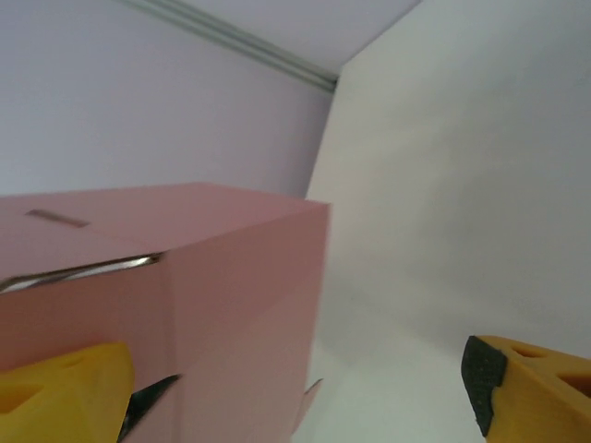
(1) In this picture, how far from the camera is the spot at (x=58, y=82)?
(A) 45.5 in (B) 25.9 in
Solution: B
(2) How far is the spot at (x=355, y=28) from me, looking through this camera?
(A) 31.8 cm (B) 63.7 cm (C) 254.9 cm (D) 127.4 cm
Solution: B
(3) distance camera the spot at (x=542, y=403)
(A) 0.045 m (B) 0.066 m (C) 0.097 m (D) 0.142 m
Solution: B
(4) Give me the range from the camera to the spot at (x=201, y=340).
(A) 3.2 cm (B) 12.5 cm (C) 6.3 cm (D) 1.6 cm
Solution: B
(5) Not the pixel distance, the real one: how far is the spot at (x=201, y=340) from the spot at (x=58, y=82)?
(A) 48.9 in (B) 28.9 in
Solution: B
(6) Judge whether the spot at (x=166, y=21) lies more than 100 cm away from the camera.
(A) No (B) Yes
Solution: A
